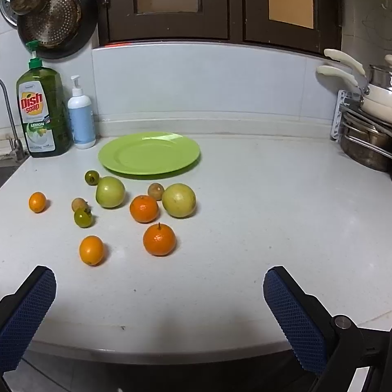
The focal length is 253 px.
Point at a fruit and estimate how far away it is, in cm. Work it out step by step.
Location: (144, 208)
Edge pixels: (129, 209), (159, 209)
Size in the image = 159 − 129 = 30 px
Real size ≈ 4.3 cm
Depth = focal length × real size ÷ size in the image = 253 × 4.3 ÷ 30 = 36.3 cm
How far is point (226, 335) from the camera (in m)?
0.22
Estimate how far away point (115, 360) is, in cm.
21.0
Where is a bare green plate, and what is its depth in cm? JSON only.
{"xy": [149, 153], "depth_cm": 56.8}
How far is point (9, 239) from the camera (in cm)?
34.0
